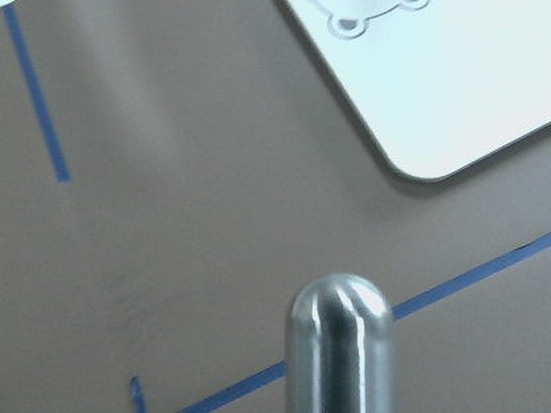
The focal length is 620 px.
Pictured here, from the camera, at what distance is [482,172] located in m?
0.490

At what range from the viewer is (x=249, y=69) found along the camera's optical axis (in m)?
0.535

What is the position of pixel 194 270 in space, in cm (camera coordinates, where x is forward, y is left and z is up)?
(46.0, 6.0, -4.8)

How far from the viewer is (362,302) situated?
0.368 ft

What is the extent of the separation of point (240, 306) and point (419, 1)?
0.323 meters

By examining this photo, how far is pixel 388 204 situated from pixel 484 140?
0.324 ft

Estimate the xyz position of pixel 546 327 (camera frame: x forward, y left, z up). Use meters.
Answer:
(0.438, -0.196, -0.088)

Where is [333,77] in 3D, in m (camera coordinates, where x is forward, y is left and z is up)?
(0.529, -0.050, 0.111)

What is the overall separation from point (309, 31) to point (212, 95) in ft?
0.346

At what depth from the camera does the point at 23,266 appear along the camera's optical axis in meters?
0.465

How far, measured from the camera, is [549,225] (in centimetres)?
47.1

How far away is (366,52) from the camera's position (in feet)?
1.767

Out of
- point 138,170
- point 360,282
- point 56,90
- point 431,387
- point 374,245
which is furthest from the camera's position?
point 56,90

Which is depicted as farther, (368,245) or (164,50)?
(164,50)

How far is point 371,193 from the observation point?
48.4 centimetres

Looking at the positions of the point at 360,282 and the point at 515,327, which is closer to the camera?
the point at 360,282

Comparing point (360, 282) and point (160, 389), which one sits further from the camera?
point (160, 389)

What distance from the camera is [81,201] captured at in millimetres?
486

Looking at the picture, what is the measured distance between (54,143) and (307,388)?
44.7 cm

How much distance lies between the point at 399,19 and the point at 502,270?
24.5cm

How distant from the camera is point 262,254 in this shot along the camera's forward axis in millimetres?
465

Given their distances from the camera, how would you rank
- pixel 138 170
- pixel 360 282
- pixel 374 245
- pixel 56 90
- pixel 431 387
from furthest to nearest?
1. pixel 56 90
2. pixel 138 170
3. pixel 374 245
4. pixel 431 387
5. pixel 360 282

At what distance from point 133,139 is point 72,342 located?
0.549ft
